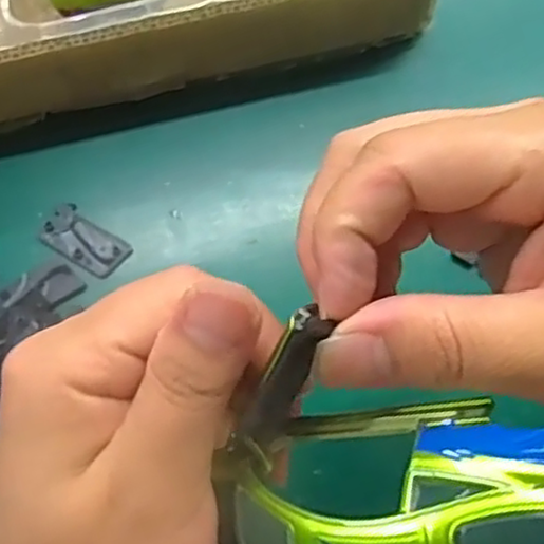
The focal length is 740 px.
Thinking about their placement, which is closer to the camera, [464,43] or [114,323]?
[114,323]

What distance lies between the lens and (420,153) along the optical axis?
145 mm

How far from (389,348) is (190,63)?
0.546ft

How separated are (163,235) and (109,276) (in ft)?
0.086

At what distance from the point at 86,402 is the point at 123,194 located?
5.86 inches

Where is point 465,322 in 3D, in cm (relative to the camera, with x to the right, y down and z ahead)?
(3.7, 0.9, 14.7)

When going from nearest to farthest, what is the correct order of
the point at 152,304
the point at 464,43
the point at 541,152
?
the point at 541,152, the point at 152,304, the point at 464,43

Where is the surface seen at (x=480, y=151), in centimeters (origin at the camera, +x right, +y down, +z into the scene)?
(3.9, -2.3, 14.3)

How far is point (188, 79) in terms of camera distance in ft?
0.941

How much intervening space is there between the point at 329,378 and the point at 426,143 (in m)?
0.051

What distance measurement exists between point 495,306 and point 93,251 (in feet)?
0.566

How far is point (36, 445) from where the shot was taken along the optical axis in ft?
0.507

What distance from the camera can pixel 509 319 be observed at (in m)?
0.146

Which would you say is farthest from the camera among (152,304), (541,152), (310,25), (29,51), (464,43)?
(464,43)

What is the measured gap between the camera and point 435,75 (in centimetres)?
31.8

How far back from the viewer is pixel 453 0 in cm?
32.3

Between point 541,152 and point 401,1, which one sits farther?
point 401,1

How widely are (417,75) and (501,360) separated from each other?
7.89 inches

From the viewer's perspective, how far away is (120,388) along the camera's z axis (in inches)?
6.29

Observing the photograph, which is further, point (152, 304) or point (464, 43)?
point (464, 43)

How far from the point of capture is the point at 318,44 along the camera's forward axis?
291mm

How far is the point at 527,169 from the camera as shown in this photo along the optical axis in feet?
0.467

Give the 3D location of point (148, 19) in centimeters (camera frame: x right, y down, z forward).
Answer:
(-4.5, -9.1, 25.7)
